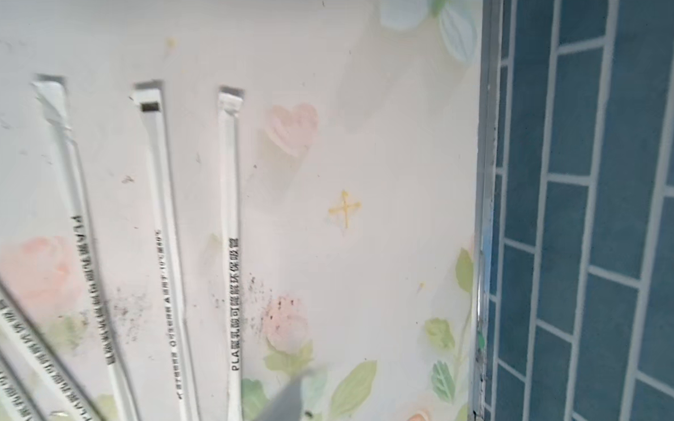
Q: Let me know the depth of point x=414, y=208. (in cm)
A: approximately 31.0 cm
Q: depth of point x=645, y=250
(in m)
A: approximately 0.299 m
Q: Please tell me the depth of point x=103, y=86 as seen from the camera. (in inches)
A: approximately 7.9 in
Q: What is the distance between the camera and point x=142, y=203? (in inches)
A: approximately 8.6 in
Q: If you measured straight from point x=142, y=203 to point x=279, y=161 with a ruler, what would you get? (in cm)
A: approximately 9.1 cm
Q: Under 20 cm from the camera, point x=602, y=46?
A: no
